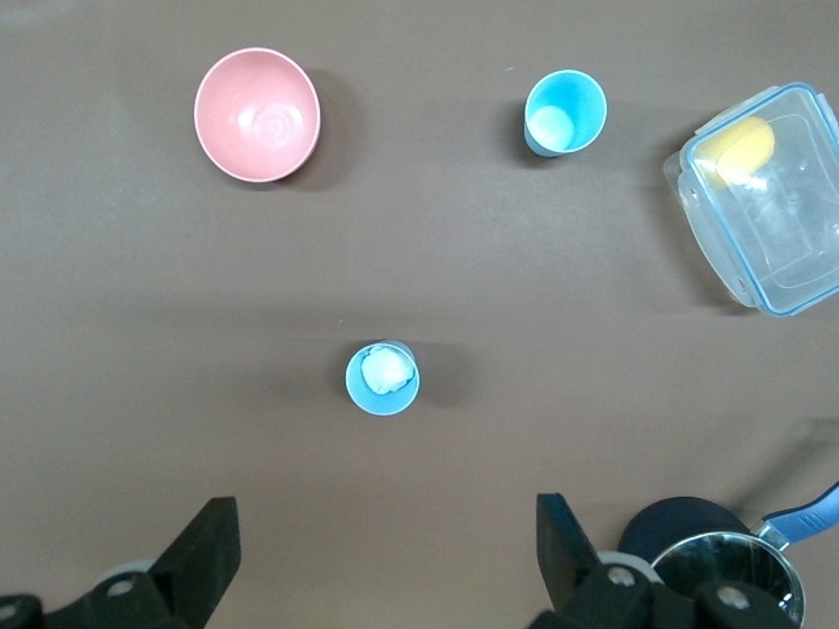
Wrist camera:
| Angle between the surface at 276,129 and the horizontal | 1 deg |
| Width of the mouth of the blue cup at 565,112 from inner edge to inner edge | 0.067 meters |
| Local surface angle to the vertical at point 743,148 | 82 deg |
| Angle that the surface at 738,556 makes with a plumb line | 78 deg |
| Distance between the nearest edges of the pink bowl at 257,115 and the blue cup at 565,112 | 0.216 meters |
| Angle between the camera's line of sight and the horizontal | 82 deg |
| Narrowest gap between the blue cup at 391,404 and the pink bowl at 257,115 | 0.212 meters |
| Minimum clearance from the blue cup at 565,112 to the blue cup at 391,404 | 0.252 meters |
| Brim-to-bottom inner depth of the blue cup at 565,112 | 0.073 meters |
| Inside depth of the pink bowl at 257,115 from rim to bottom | 0.037 meters |
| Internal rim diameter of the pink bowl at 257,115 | 0.123 meters |
